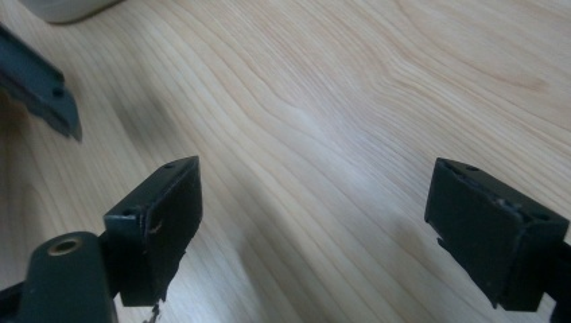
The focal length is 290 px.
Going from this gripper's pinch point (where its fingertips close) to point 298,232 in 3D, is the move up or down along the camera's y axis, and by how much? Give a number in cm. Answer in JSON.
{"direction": "down", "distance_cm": 2.2}

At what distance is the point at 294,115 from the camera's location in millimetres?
145

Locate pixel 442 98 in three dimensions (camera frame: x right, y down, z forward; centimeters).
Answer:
(7.5, -3.0, 14.0)

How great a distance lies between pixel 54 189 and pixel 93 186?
20 mm

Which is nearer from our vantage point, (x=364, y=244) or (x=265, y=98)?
(x=364, y=244)

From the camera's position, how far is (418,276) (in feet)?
0.348

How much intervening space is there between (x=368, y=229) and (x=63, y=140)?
0.160 m

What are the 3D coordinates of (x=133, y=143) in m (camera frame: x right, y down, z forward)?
(-0.077, -0.009, 0.148)

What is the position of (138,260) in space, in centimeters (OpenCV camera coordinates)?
(-3.2, 2.1, 6.3)

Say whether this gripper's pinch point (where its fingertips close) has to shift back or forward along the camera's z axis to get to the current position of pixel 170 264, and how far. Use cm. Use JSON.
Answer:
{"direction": "back", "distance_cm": 4.0}

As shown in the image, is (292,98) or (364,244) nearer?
(364,244)

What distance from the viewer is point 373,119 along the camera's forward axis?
139mm

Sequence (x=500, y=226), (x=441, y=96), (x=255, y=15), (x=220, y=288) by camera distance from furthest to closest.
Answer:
(x=255, y=15) > (x=441, y=96) > (x=220, y=288) > (x=500, y=226)

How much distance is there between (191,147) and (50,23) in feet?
0.524

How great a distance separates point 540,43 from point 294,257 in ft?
0.535

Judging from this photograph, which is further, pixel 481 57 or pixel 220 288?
pixel 481 57

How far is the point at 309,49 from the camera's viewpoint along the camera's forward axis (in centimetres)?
16.5

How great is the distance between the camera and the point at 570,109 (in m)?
0.129

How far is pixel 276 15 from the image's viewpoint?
0.593 ft

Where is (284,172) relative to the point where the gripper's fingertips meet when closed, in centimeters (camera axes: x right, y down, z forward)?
(-0.9, -0.1, 1.9)

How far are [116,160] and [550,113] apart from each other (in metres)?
0.203

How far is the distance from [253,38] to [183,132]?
2.84 inches

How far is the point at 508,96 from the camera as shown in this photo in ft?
0.446

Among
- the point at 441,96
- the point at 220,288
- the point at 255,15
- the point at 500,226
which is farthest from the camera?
the point at 255,15

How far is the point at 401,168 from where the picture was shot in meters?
0.126

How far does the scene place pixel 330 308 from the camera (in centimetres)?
10.5

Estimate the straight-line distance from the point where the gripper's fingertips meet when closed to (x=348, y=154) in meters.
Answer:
0.029
